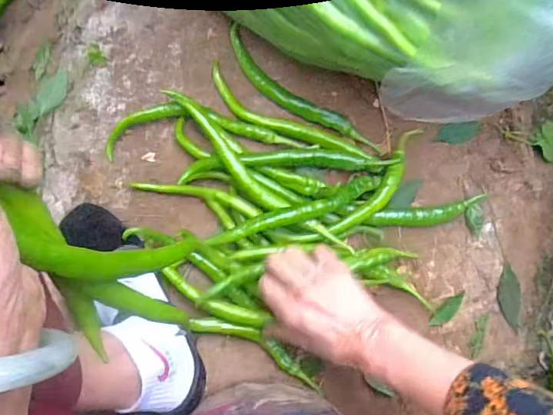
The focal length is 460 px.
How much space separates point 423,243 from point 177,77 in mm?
369

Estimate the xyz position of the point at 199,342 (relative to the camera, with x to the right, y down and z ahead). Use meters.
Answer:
(-0.087, 0.153, 0.528)

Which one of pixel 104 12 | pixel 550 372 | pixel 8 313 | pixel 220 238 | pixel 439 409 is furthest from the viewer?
pixel 550 372

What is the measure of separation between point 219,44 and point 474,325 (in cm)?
47.9

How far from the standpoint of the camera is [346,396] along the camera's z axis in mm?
539

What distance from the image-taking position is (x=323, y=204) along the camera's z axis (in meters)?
0.518

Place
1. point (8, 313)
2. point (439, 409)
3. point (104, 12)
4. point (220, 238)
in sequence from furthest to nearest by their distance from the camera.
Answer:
1. point (104, 12)
2. point (220, 238)
3. point (439, 409)
4. point (8, 313)

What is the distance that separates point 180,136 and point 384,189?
250 millimetres

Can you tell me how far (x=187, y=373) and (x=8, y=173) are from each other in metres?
0.316

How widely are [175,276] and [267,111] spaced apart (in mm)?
232

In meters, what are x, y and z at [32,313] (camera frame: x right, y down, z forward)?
(-0.105, 0.045, 0.200)

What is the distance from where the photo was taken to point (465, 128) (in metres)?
0.599

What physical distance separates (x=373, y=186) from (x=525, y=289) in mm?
258

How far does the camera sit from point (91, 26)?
57.7cm

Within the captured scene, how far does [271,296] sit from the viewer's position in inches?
18.10

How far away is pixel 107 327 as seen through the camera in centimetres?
41.9

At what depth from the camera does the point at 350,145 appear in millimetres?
577

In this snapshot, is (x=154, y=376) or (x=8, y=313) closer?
(x=8, y=313)

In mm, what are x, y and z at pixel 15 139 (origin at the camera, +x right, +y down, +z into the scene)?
(-124, -32, 221)

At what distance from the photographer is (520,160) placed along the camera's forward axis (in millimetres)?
630

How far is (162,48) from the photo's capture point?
58.1 centimetres

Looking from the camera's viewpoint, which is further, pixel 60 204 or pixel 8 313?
pixel 60 204

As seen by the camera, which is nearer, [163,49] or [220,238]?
[220,238]
